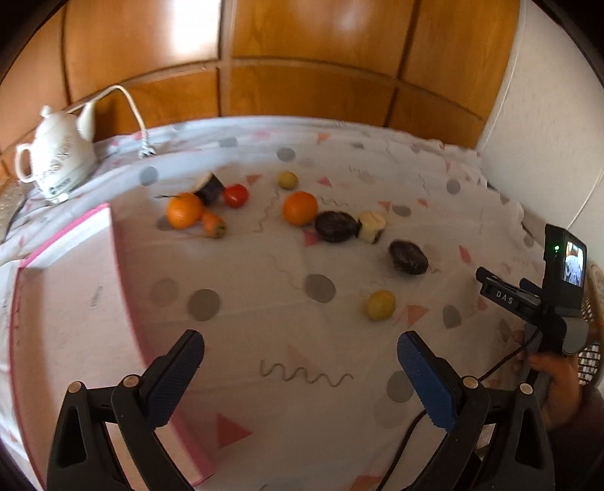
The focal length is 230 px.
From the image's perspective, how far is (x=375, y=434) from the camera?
13.1 centimetres

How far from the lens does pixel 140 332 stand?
0.506 ft

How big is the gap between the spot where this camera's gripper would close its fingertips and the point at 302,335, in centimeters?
5.3

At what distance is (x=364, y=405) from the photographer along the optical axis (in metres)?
0.145

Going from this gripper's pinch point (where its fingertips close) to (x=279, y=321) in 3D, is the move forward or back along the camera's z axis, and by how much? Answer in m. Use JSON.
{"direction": "forward", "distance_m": 0.053}

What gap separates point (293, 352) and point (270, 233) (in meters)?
0.128

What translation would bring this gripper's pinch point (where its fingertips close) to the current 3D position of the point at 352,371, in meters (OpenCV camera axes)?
(0.041, 0.049, 0.032)

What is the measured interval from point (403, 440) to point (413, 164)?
0.419 meters

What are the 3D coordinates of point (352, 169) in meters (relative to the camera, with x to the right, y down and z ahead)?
(0.089, -0.159, 0.365)

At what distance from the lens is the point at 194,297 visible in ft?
0.605

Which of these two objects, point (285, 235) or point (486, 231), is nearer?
point (285, 235)

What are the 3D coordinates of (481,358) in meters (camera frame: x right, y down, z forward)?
(0.191, 0.101, 0.173)

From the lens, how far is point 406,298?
0.213m

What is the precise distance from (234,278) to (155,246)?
9.9 centimetres

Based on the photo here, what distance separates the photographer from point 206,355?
0.156 meters

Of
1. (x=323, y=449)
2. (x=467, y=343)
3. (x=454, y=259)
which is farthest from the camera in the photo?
(x=454, y=259)

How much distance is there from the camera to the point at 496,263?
273 mm

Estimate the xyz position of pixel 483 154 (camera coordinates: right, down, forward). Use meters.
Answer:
(0.609, -0.359, 0.526)

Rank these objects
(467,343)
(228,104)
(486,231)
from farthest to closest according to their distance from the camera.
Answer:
(228,104)
(486,231)
(467,343)

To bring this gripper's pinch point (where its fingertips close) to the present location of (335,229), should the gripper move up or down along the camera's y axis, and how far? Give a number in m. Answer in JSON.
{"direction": "up", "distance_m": 0.068}

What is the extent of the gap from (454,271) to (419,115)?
1.501ft

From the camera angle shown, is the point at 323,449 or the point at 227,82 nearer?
the point at 323,449

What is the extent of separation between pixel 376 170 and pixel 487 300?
28.0 centimetres

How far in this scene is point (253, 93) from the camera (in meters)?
0.374

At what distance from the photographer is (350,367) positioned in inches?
6.48

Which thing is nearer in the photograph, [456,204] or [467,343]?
[467,343]

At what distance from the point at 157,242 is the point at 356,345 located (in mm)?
220
